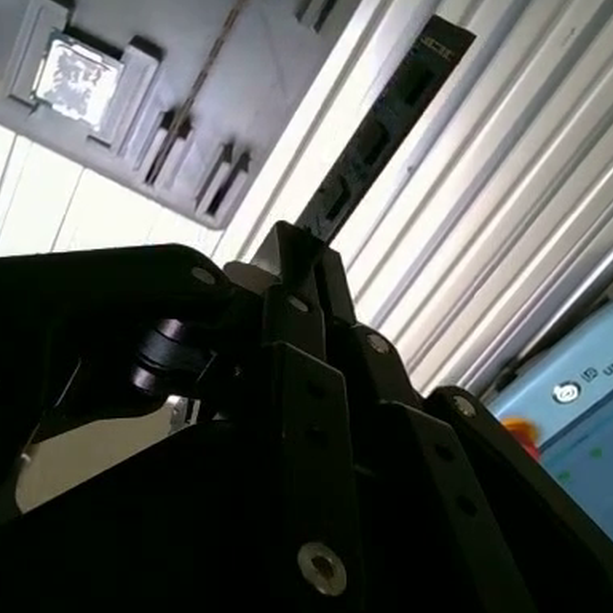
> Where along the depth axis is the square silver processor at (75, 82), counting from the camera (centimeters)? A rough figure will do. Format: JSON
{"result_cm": 31}
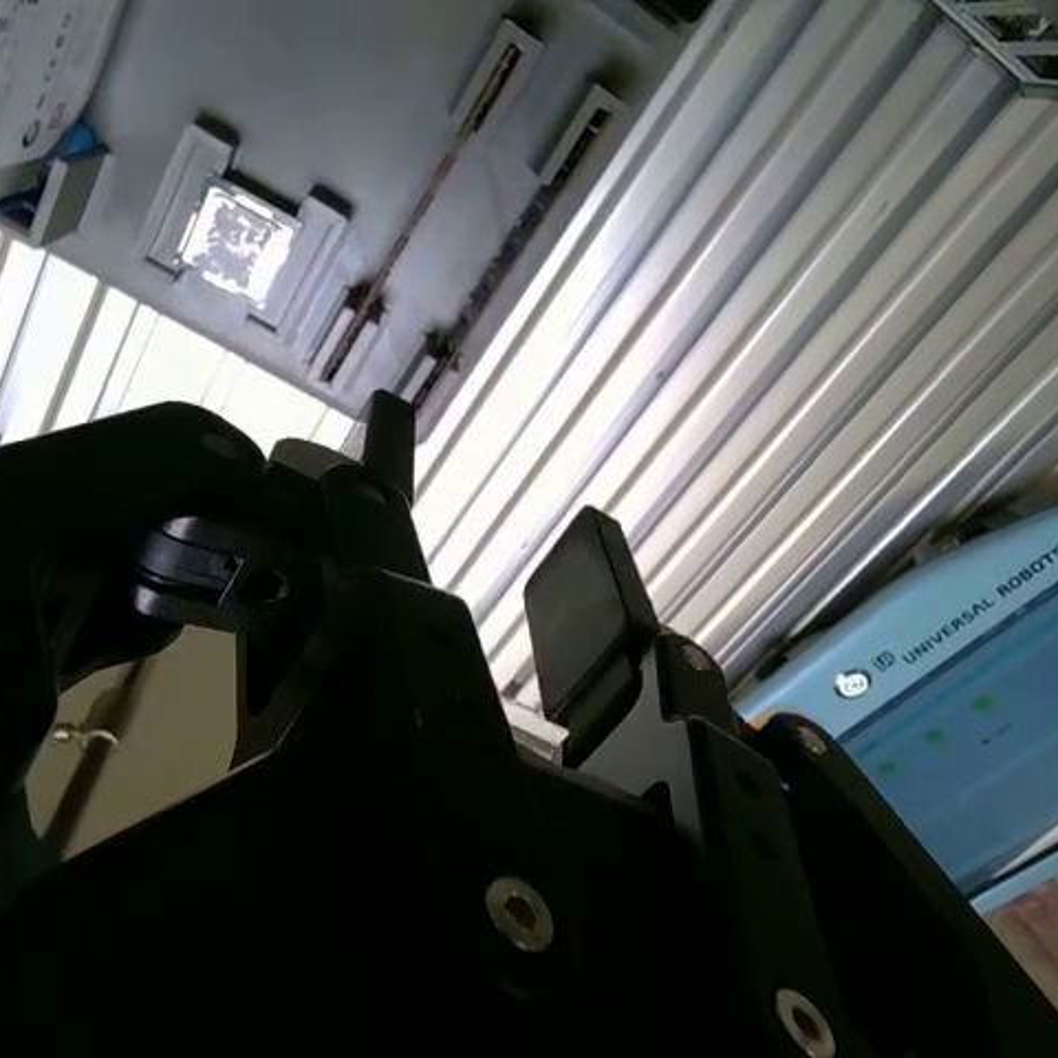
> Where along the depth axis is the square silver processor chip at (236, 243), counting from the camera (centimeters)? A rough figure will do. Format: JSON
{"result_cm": 32}
